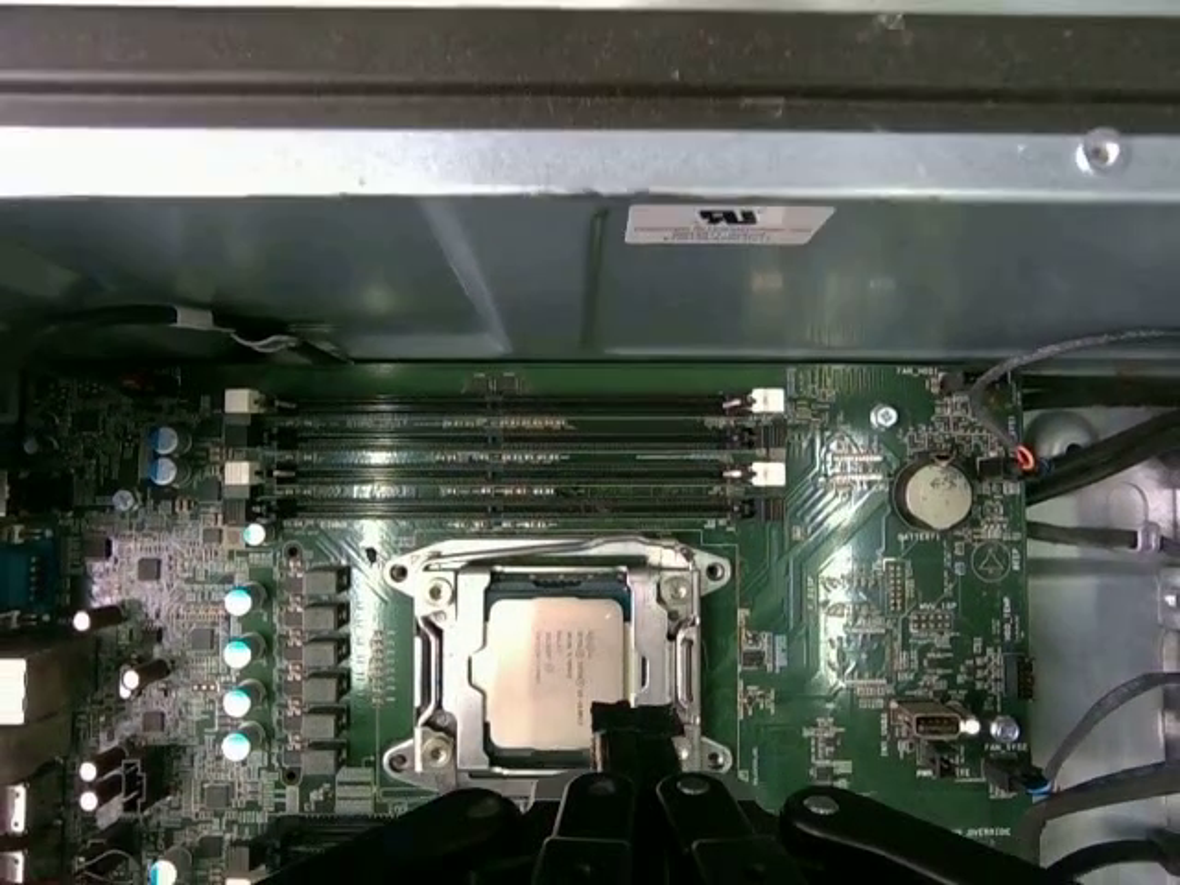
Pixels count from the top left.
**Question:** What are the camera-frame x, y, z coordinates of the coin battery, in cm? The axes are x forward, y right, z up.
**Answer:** 21.5, 10.1, -1.2

